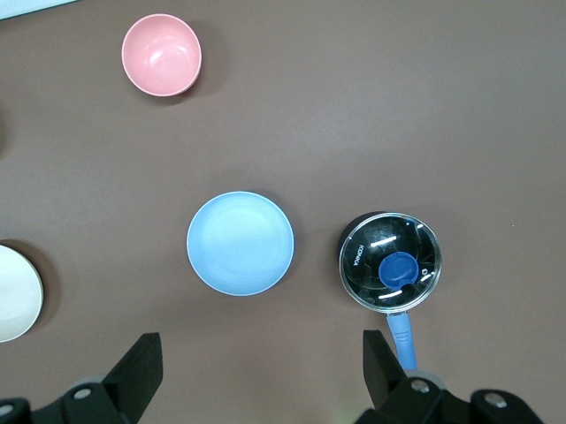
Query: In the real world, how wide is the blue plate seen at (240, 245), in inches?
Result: 7.8 inches
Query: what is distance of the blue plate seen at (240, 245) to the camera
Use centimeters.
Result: 65.9 centimeters
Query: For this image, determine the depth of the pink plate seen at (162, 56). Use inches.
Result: 24.1 inches
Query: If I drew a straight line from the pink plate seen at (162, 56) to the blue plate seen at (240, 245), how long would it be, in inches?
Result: 14.7 inches
